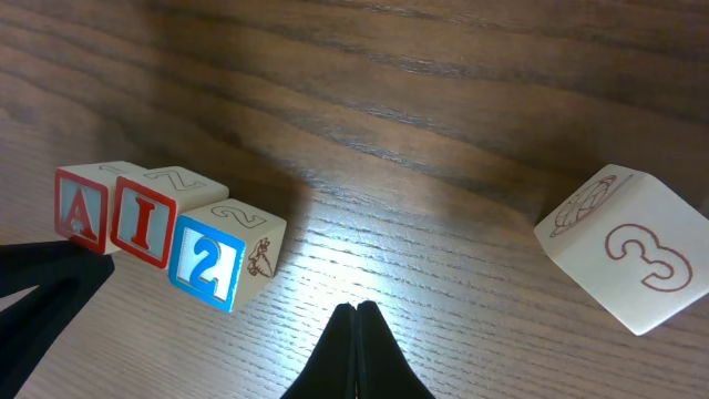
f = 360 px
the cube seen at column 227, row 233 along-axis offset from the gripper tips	3.4 centimeters
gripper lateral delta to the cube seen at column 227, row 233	4.2 centimeters to the left
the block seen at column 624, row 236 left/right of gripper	right
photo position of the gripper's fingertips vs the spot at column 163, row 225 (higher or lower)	lower
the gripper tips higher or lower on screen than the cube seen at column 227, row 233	lower
